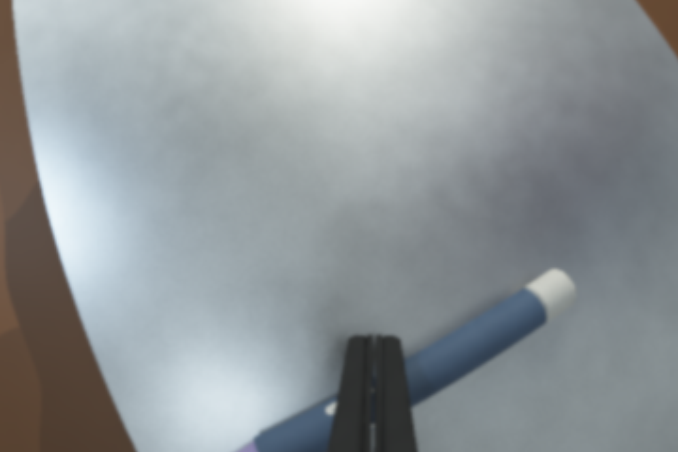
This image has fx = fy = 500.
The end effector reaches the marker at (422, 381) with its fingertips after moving 0.013 m to the right, 0.007 m down and 0.008 m back.
